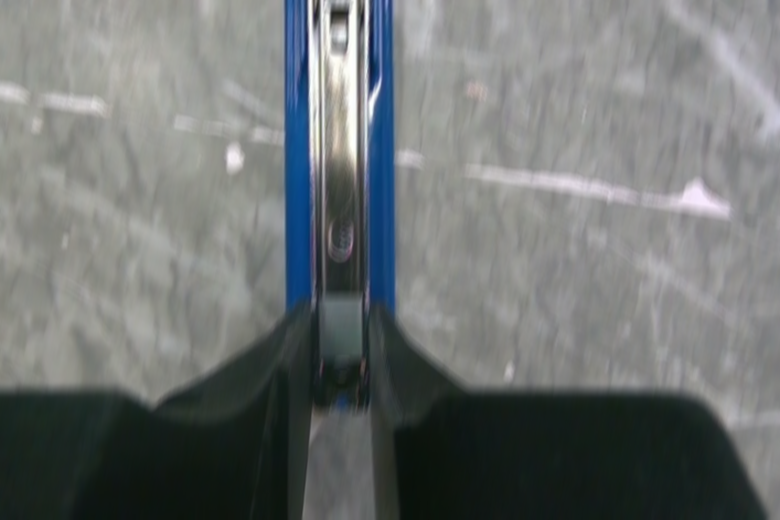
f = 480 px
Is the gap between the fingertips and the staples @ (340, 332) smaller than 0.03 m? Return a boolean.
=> true
